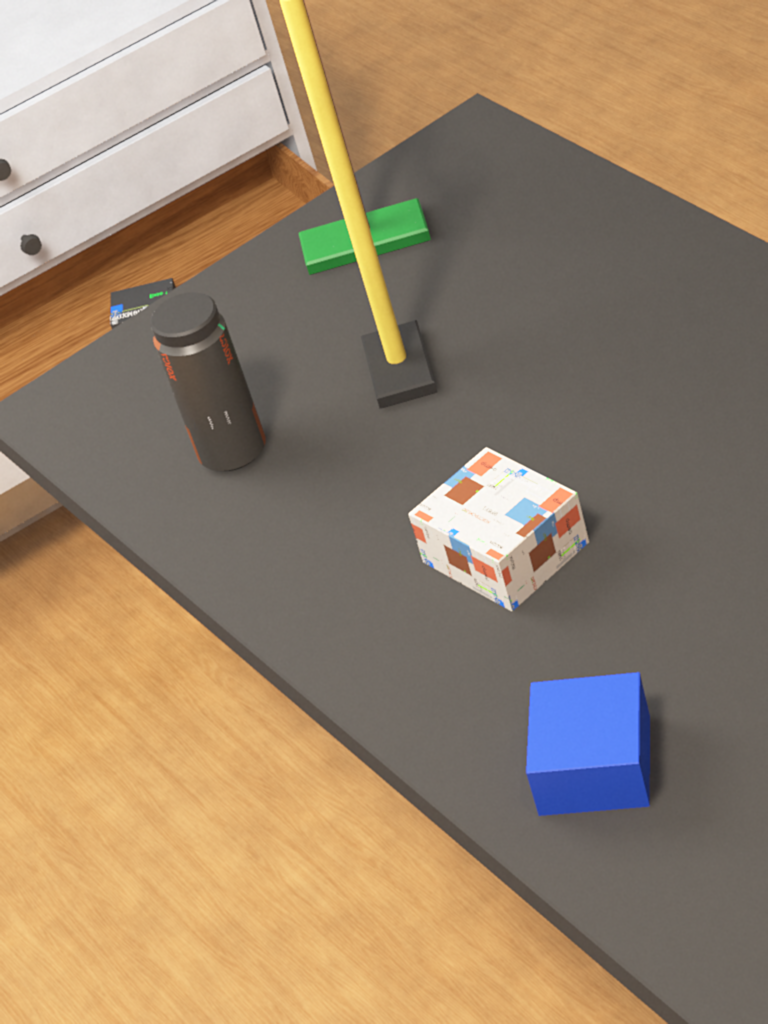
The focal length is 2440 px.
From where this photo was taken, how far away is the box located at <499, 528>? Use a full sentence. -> The picture puts the box located at <499, 528> at a depth of 1.85 m.
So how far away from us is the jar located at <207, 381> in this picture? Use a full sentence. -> The jar located at <207, 381> appears at a camera distance of 1.99 m.
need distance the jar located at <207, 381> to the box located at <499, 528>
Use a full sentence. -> The straight-line distance between the jar located at <207, 381> and the box located at <499, 528> is 0.29 m.
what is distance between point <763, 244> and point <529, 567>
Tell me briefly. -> The estimated distance from point <529, 567> to point <763, 244> is 0.44 m.
